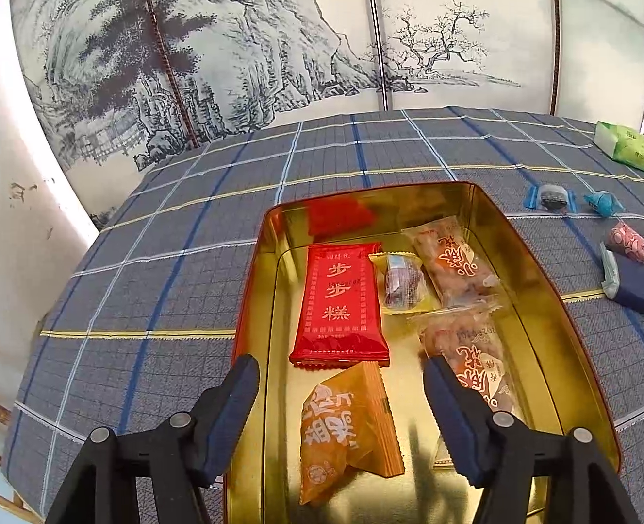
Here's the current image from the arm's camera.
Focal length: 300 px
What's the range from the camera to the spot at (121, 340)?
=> About 0.230 m.
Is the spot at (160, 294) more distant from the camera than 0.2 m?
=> Yes.
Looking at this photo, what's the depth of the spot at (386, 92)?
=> About 0.641 m.
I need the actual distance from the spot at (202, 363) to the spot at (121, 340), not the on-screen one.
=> About 0.107 m.
